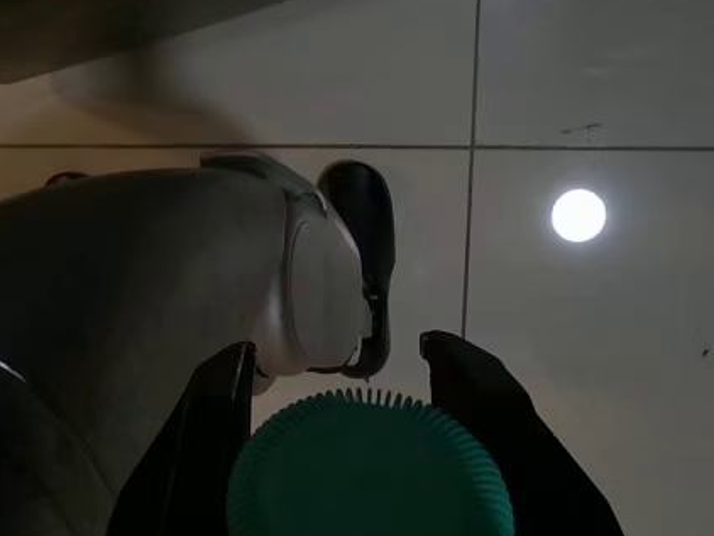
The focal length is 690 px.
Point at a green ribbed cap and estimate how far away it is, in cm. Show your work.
Location: (371, 509)
Edge pixels: (229, 521), (511, 521)
Size in pixels = 511 - 229 = 282 px
Real size ≈ 2.9 cm
Depth = focal length · real size / size in pixels = 690 · 2.9 / 282 = 7.1 cm
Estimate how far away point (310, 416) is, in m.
0.08
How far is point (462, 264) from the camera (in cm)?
58.6
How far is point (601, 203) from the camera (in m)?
0.56
